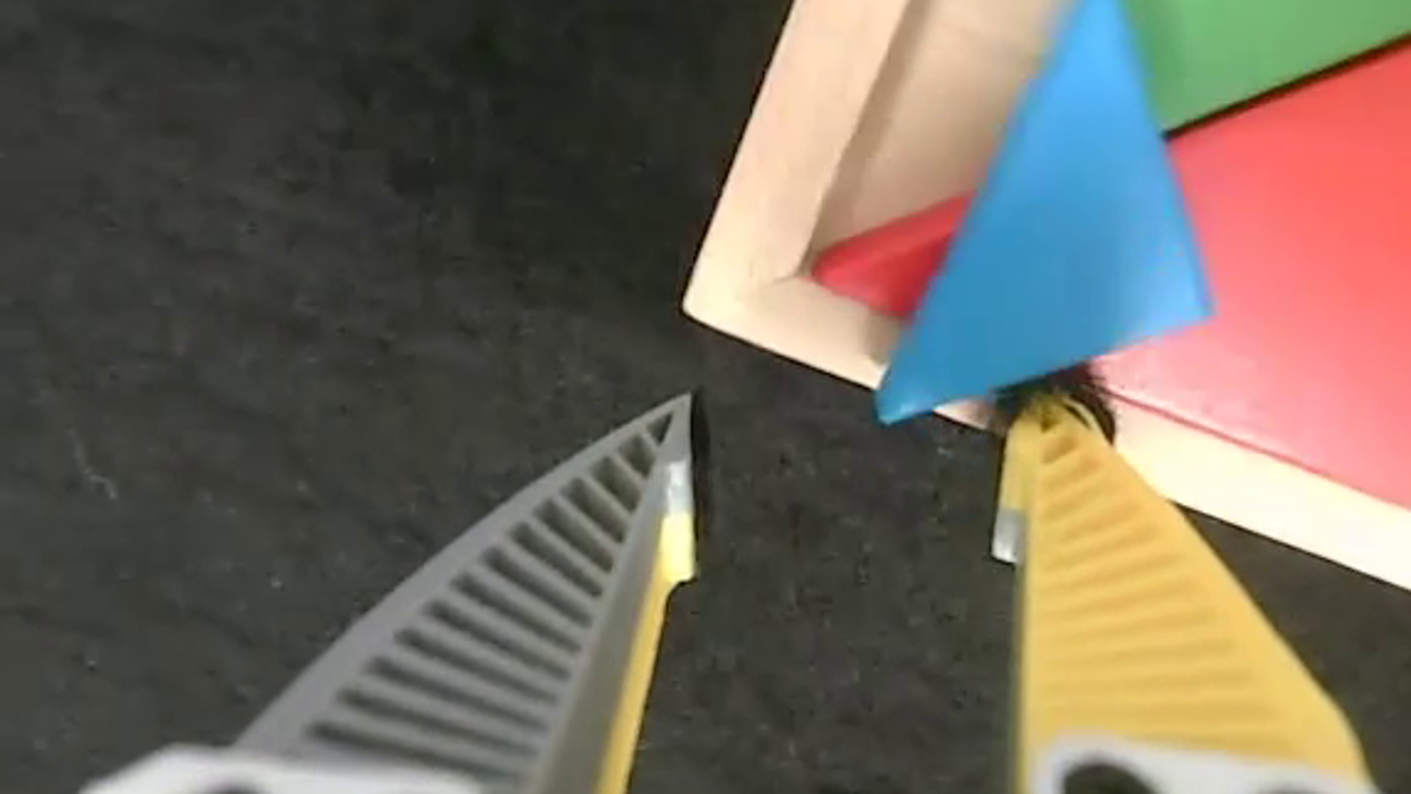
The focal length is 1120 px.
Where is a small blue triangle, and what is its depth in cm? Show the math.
Location: (1061, 215)
Edges: (981, 189), (1209, 300)
Apparent span = √((1209 - 981)² + (300 - 189)²) = 254 px
True span ≈ 2.3 cm
Depth = focal length · true span / apparent span = 1120 · 2.3 / 254 = 10.1 cm
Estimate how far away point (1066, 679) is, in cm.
8.5
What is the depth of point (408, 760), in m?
0.077
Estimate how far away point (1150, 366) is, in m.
0.116
